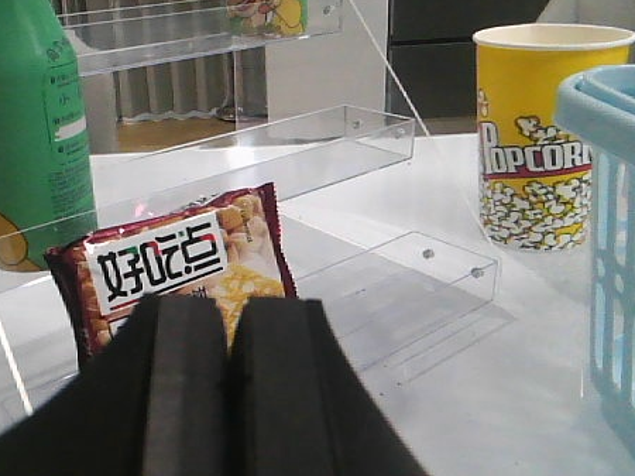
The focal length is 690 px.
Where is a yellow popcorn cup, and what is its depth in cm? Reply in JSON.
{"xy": [543, 134], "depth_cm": 54.7}
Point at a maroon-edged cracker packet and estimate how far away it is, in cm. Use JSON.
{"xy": [182, 270], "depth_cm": 37.4}
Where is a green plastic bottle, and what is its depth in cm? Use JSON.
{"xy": [23, 93], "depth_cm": 35.1}
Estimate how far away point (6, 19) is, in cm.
34.6
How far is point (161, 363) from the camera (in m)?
0.093
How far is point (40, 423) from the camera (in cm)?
7.7
